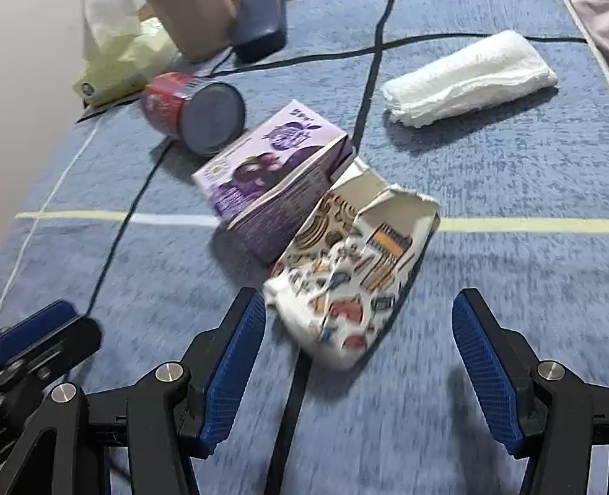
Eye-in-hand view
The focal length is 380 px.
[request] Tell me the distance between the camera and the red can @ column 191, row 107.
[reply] About 222 mm
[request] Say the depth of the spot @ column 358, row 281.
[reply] About 142 mm
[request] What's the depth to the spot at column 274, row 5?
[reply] About 326 mm
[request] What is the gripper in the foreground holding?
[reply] The gripper in the foreground isn't holding anything; its jaws are open.
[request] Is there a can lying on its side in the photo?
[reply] Yes, there is.
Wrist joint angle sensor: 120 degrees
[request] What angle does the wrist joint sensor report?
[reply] The wrist joint sensor reports 120 degrees.
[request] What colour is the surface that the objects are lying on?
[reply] The surface is mostly blue.
